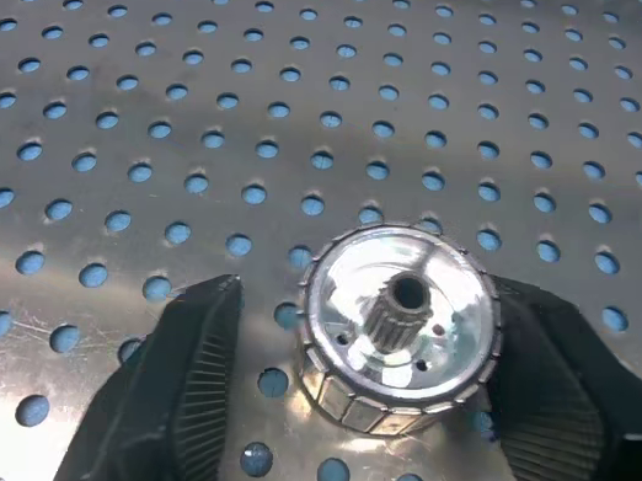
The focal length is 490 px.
**Question:** Check which of pixel (x=213, y=59) and pixel (x=595, y=288) is farther from the camera.
**Answer:** pixel (x=213, y=59)

**Question:** Tell me by how much pixel (x=263, y=36) is farther from the camera than pixel (x=239, y=346). [meters]
**Answer:** 0.055 m

**Question:** Depth reading at pixel (x=544, y=333)? [meters]
**Answer:** 0.079 m

**Question:** How far is pixel (x=177, y=321) from me, looking through this camera? [meters]
**Answer:** 0.076 m

**Question:** How far away does pixel (x=448, y=349) sit from the point where this was shot? [meters]
**Answer:** 0.090 m

**Question:** how far between pixel (x=544, y=333) and pixel (x=213, y=59)
[meters]
**Answer:** 0.130 m

